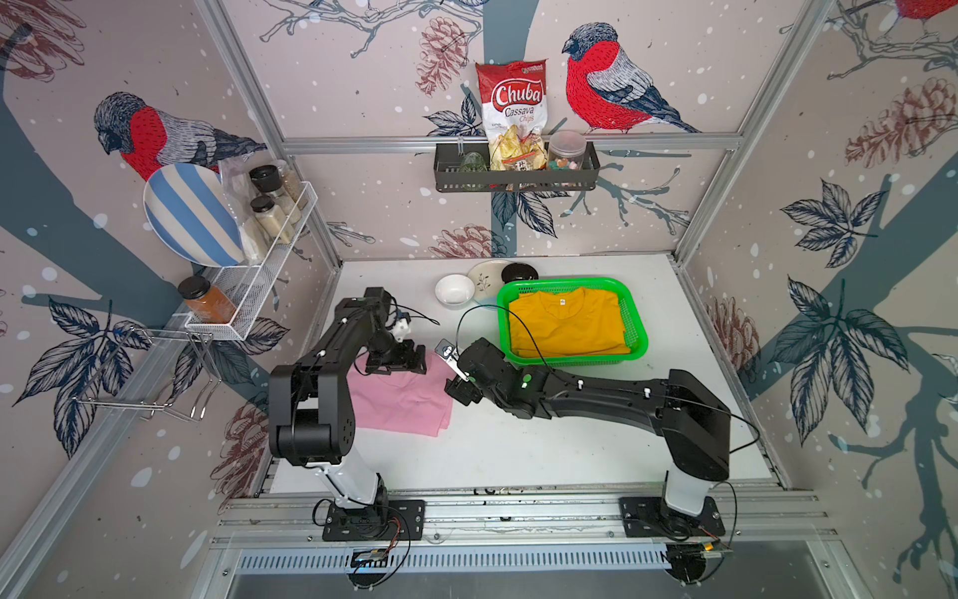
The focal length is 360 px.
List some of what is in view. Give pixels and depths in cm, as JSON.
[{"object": "green plastic basket", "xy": [636, 338], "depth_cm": 94.7}]
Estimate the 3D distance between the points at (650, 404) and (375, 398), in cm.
66.2
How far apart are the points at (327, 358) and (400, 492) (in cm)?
45.5
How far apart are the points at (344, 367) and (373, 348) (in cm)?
17.9
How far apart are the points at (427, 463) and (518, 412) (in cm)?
35.6
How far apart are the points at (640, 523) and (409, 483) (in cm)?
49.0
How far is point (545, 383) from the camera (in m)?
0.581
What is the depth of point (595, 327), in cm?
100.7
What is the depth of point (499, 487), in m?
0.807
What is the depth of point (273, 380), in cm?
47.4
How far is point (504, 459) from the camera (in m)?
0.828
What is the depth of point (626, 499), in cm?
76.4
